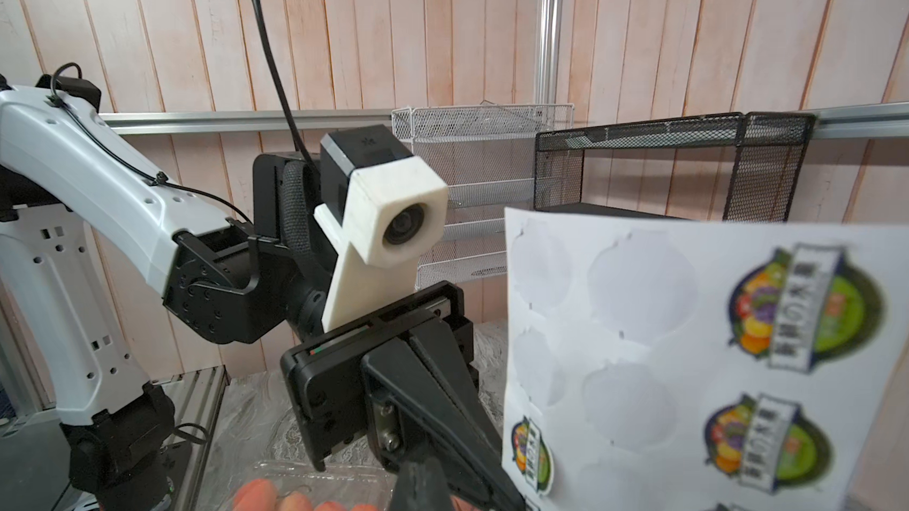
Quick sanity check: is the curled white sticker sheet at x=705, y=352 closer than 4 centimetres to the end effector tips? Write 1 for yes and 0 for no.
0
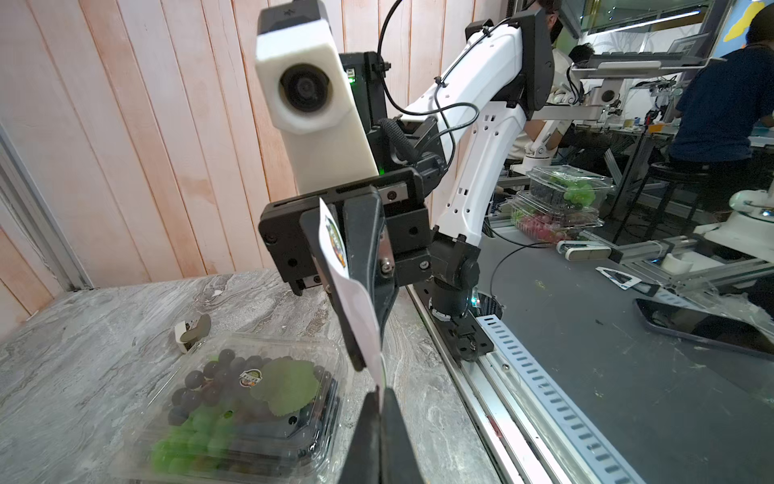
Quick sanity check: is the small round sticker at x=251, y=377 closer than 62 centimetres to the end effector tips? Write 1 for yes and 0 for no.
1
